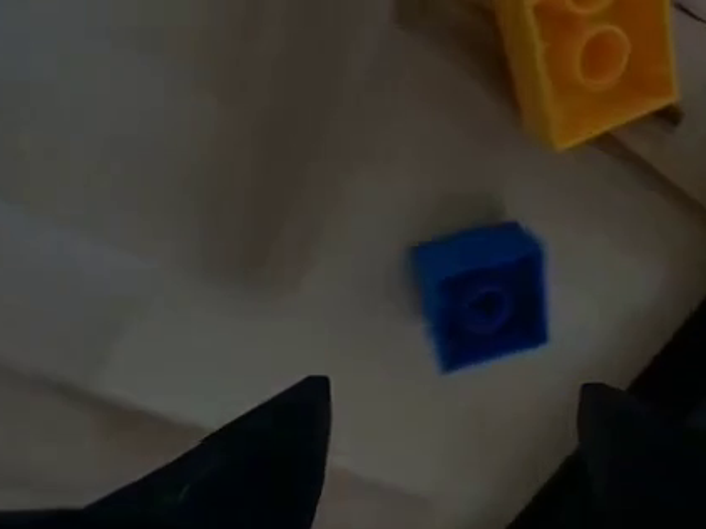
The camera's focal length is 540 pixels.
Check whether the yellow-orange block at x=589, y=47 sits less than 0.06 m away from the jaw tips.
no
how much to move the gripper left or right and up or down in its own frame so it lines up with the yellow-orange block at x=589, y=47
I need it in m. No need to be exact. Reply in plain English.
In the end effector's frame, pointing the fingers straight at the yellow-orange block at x=589, y=47 calls for a shift of 0.03 m to the right and 0.07 m up.
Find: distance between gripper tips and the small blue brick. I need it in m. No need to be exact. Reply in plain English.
The gap from the gripper tips to the small blue brick is around 0.04 m.
